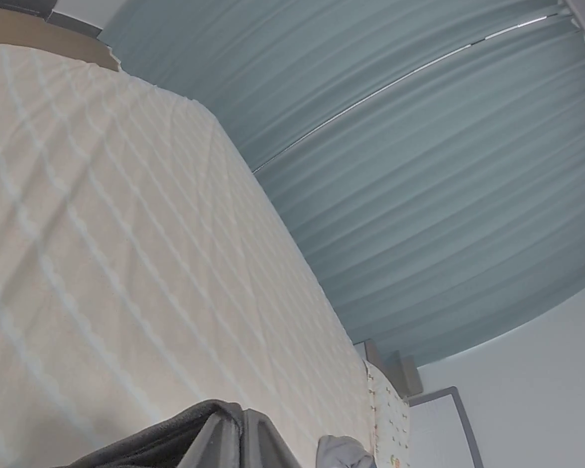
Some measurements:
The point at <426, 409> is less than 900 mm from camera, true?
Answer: No
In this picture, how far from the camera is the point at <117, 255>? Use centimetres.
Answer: 31.9 cm
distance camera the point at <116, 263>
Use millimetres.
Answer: 309 mm
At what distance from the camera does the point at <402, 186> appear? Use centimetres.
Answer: 142.8 cm
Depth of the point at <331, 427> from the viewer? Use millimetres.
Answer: 638 mm
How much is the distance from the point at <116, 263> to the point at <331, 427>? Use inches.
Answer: 28.7 in
